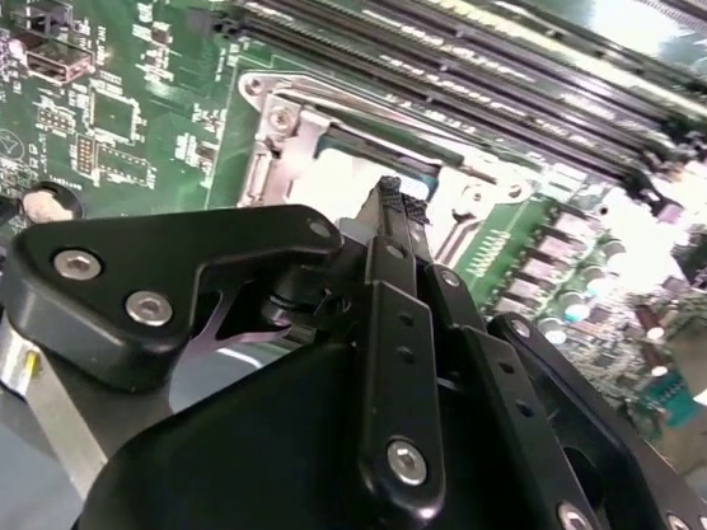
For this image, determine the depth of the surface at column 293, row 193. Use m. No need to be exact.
approximately 0.18 metres
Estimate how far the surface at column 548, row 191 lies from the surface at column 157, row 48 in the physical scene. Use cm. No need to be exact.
approximately 14 centimetres
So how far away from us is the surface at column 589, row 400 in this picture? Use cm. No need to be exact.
approximately 10 centimetres
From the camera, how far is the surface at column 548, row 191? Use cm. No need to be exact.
approximately 17 centimetres
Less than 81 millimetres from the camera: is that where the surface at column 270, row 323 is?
no
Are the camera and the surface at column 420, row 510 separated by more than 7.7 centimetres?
no
